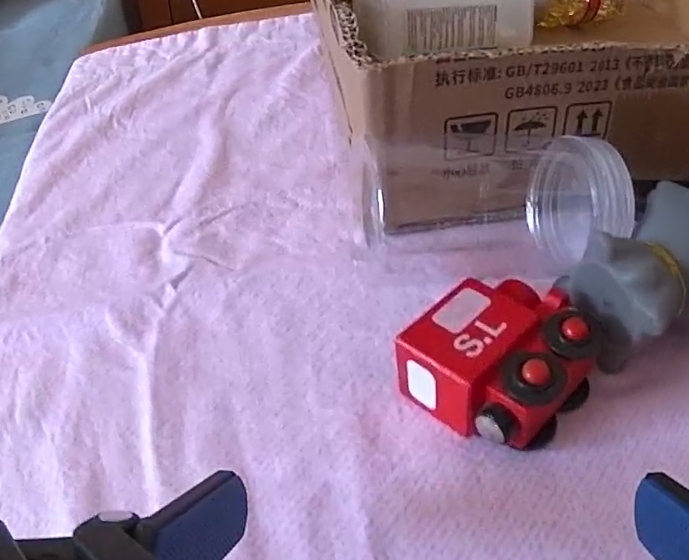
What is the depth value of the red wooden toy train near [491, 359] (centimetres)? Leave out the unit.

17.1

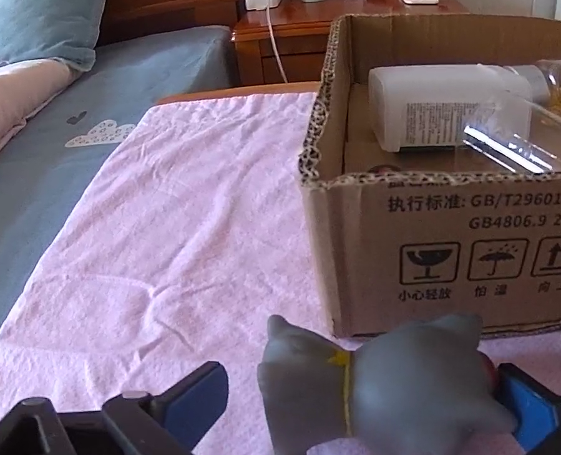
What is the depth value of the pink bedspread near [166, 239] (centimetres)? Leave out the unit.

25.9

